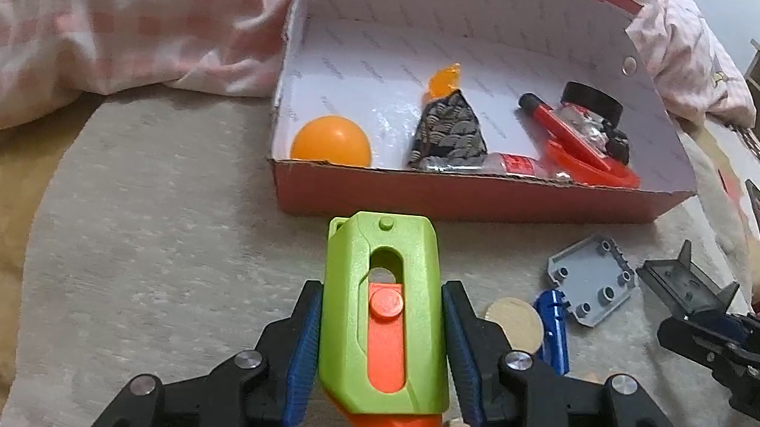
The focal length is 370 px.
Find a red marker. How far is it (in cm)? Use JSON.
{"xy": [553, 119], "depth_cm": 22.2}
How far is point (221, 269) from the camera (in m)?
0.150
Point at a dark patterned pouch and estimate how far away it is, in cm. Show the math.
Pixel: (449, 137)
Opposite edges: (440, 98), (447, 159)
Size in pixels = √((447 - 440)² + (159 - 98)²) = 61 px
Actual size ≈ 3.2 cm
Distance = focal length × actual size / size in pixels = 370 × 3.2 / 61 = 19.4 cm
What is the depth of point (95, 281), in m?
0.129
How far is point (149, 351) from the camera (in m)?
0.118
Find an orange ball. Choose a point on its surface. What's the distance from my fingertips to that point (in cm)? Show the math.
Where the fingertips would meet: pixel (381, 291), depth ≈ 13.1 cm
Orange ball: pixel (331, 146), depth ≈ 15.9 cm
Forward = object depth - fingertip depth = 15.9 - 13.1 = 2.8 cm
Right of the fingertips ≈ -2.2 cm
Down from the fingertips ≈ -5.7 cm
Straight-line distance = √(forward² + right² + down²) = √(2.8² + (-2.2)² + (-5.7)²) = 6.7 cm
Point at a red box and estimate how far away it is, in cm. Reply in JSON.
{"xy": [463, 205], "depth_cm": 17.4}
